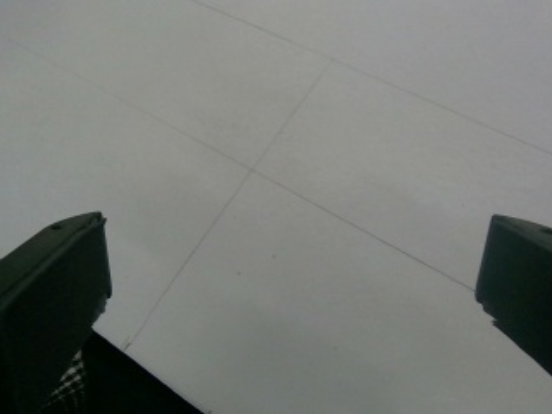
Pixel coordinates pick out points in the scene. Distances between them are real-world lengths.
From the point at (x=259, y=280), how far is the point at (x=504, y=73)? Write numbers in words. twenty centimetres
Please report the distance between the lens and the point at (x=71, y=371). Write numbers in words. sixteen centimetres
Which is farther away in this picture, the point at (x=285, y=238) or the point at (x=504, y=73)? the point at (x=504, y=73)
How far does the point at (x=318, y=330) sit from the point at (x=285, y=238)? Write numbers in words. five centimetres
